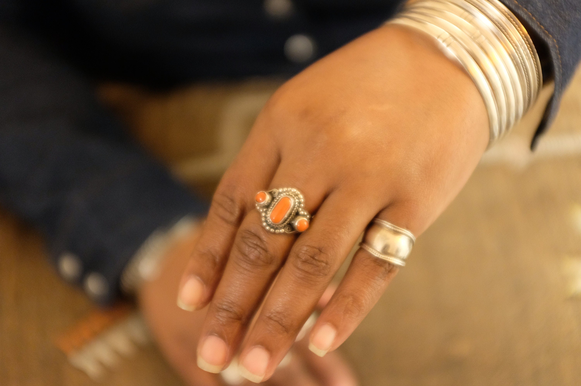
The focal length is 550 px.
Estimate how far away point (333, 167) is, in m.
0.212
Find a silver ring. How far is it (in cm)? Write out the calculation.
Location: (283, 210)
Opposite edges: (254, 196), (309, 224)
Size in the image = sqrt((309 - 254)^2 + (224 - 196)^2) = 62 px
Real size: about 2.4 cm
Depth = focal length * real size / size in the image = 550 * 2.4 / 62 = 21.3 cm
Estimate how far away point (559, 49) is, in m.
0.219
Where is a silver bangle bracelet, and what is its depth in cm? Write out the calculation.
Location: (477, 58)
Opposite edges: (428, 9), (506, 125)
Size in the image = sqrt((506 - 428)^2 + (125 - 9)^2) = 140 px
Real size: about 5.6 cm
Depth = focal length * real size / size in the image = 550 * 5.6 / 140 = 22.0 cm
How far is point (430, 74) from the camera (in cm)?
22.1
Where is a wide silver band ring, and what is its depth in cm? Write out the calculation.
Location: (388, 242)
Opposite edges: (365, 231), (411, 251)
Size in the image = sqrt((411 - 365)^2 + (251 - 231)^2) = 50 px
Real size: about 1.9 cm
Depth = focal length * real size / size in the image = 550 * 1.9 / 50 = 20.9 cm
